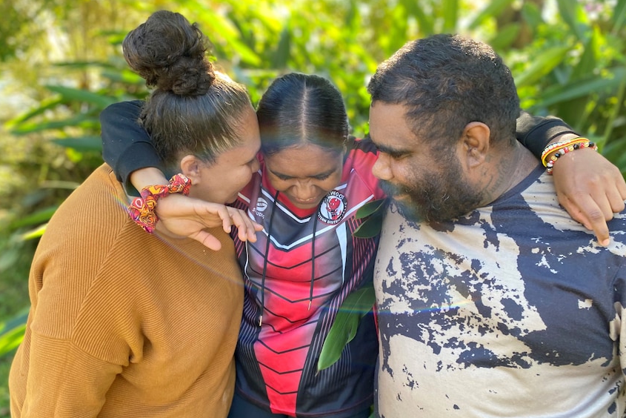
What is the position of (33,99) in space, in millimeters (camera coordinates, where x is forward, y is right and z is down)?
(4844, -2629, -1028)

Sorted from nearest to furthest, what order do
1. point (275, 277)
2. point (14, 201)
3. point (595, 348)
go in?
point (595, 348)
point (275, 277)
point (14, 201)

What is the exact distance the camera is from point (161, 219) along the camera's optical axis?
1.13m

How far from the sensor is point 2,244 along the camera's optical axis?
425cm

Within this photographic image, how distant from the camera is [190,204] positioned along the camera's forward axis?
1075 millimetres

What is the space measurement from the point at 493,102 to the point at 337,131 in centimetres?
43

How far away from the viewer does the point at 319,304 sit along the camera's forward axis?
5.00 feet

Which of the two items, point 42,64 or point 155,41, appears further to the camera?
point 42,64

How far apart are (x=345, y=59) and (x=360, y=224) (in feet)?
8.63

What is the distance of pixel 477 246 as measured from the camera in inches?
51.7

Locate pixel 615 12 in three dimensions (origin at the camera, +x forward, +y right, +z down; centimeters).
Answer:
(288, 170, -111)

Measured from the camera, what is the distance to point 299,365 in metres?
1.54

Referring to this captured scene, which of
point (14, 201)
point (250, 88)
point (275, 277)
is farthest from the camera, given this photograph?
point (14, 201)

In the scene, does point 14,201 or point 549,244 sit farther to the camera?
point 14,201

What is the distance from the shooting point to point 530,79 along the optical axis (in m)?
2.62

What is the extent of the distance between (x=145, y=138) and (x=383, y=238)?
72 centimetres

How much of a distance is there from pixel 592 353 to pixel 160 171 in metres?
1.11

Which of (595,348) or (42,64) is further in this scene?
(42,64)

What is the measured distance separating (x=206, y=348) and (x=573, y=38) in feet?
9.37

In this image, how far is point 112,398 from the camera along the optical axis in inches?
54.4

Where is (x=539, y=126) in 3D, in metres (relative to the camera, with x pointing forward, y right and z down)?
(1.45, 0.64, -0.23)

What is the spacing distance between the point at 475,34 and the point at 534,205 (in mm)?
4781

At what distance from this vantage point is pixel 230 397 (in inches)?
63.8
